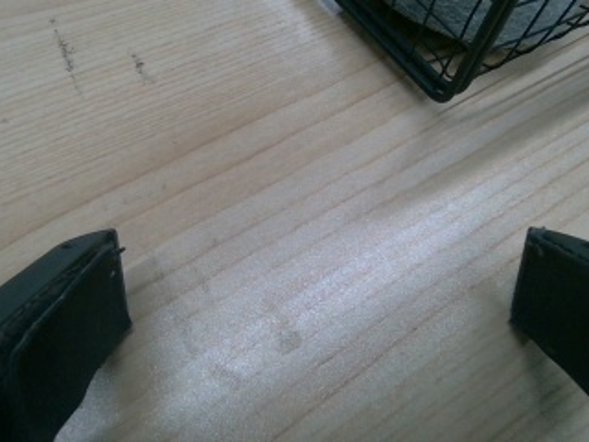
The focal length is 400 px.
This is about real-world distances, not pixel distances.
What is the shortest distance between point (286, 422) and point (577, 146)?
116 mm

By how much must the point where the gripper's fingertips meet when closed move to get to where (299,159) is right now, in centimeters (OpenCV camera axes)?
(-0.3, -2.6, 0.5)

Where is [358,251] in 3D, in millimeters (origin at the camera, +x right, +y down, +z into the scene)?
(17, 8, 106)

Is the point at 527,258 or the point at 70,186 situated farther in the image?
the point at 70,186

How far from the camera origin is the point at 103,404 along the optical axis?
0.287ft

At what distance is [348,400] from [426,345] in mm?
23

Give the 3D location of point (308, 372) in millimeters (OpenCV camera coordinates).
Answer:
(3, 35, 92)

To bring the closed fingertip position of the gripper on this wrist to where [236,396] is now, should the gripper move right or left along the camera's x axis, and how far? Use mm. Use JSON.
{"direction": "left", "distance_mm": 17}

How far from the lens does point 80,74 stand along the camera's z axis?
13.2 centimetres

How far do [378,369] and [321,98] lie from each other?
8.3 centimetres

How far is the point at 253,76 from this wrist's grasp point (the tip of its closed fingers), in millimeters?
62

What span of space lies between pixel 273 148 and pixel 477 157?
0.061 metres

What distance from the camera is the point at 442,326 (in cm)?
9.8

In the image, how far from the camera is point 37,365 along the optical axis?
0.057 m

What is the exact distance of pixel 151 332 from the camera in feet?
0.312

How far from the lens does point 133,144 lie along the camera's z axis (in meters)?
0.119

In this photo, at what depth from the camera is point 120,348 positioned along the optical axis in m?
0.093

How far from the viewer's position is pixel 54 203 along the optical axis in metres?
0.109

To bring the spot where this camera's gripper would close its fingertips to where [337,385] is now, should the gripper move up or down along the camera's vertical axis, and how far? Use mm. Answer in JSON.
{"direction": "down", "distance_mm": 30}

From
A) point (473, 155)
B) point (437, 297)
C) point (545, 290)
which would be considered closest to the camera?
point (545, 290)

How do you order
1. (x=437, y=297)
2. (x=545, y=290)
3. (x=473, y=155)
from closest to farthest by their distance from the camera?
(x=545, y=290)
(x=437, y=297)
(x=473, y=155)

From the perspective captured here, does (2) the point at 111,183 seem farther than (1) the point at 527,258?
Yes

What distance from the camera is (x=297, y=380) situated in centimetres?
9.1

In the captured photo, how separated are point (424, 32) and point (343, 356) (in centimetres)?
11.6

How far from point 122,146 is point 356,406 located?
0.096 m

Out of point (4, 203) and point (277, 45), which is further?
point (277, 45)

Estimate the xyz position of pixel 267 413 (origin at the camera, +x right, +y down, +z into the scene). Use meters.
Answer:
(-0.006, 0.043, 0.088)
